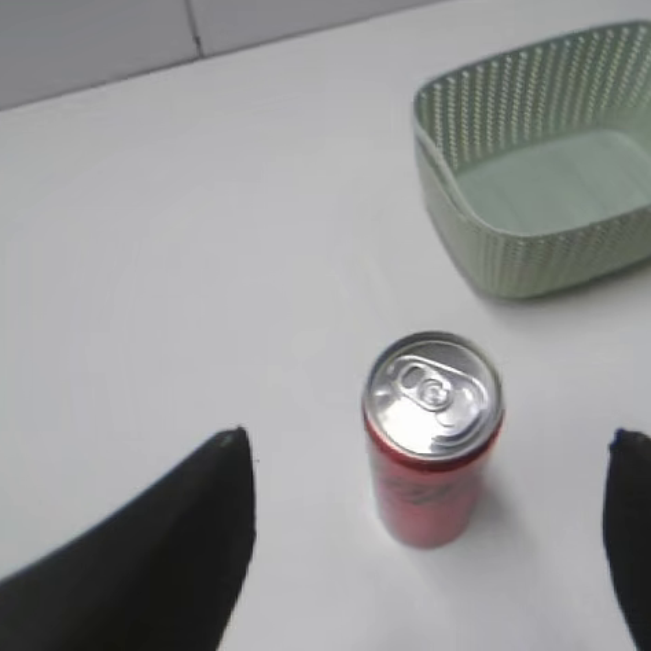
After flipping this image so left swaps with right, is the basket near (578, 247) on the left or right?
left

Which side of the cola near (431, 444) would you tap to send it away from the middle of the picture, left or right?
left

